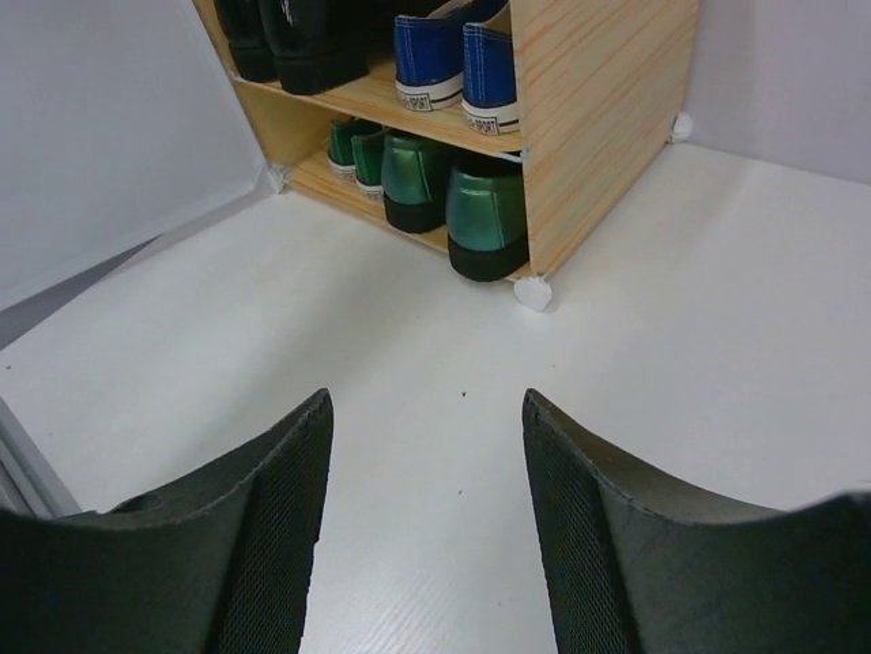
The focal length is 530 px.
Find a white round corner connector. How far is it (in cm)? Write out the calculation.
Location: (534, 292)
Edges: (521, 279), (547, 305)
Size in the image = sqrt((547 - 521)**2 + (305 - 279)**2) = 37 px
Physical size ~ 3.4 cm
Distance from the camera = focal length * physical size / size in the image = 530 * 3.4 / 37 = 48.7 cm
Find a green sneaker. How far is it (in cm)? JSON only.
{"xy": [487, 244], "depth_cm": 48.8}
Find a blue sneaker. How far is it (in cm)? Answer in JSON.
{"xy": [428, 44], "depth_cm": 44.4}
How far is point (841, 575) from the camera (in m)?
0.037
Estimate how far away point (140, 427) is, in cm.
50.3
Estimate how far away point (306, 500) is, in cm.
11.6
